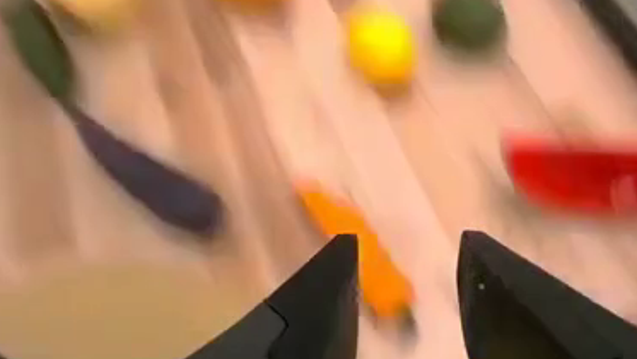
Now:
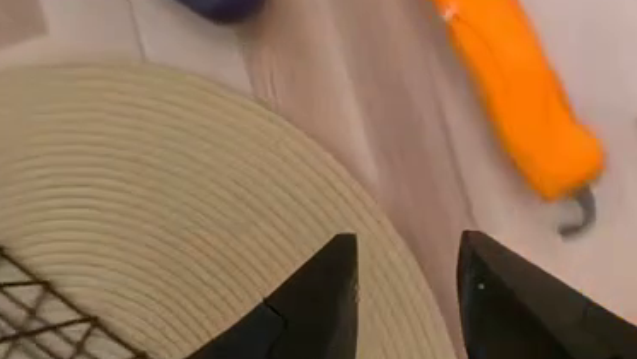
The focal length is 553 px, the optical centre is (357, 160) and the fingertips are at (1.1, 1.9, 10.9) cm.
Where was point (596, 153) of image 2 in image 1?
[410, 289]
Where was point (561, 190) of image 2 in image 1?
[391, 311]
